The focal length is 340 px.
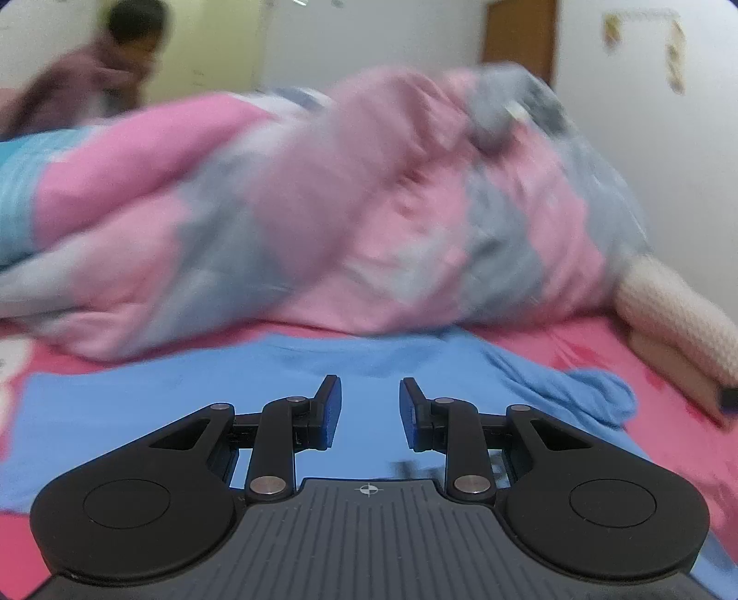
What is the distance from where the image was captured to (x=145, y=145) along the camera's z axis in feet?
1.068

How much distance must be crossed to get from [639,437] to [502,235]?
0.962 feet

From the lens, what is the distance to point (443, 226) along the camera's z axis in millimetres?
409

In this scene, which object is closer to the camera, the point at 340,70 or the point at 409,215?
the point at 409,215

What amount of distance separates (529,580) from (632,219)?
0.679m

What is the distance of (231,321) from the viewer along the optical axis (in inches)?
13.67

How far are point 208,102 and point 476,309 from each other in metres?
0.458

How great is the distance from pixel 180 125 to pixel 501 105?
1.541 ft

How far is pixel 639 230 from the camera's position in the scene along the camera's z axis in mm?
490

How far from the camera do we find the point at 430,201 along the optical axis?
0.439m

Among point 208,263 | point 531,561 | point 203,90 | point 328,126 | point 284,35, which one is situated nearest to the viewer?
point 531,561

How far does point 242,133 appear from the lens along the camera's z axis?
40.9cm

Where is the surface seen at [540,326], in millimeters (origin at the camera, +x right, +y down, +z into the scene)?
(249, 33, 465)

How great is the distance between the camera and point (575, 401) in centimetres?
30.9

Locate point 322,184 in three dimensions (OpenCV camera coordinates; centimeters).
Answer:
(-5.3, -13.0, 35.9)

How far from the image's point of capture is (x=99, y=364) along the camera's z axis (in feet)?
0.919

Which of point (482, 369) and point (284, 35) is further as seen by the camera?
point (284, 35)
